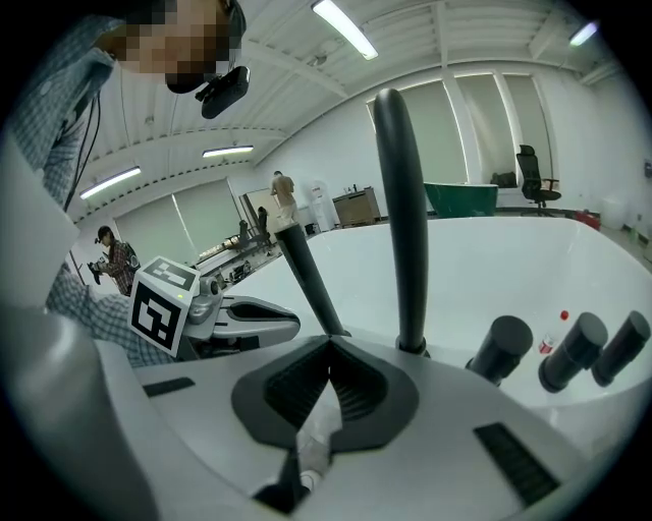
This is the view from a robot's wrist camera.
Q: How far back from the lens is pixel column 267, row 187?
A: 4.84 m
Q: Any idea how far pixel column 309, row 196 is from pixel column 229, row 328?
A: 4.48 m
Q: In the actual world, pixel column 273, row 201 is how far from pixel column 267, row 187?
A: 0.55 m
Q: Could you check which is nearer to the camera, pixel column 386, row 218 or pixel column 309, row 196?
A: Pixel column 386, row 218
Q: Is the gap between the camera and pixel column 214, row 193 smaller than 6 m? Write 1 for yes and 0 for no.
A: 1
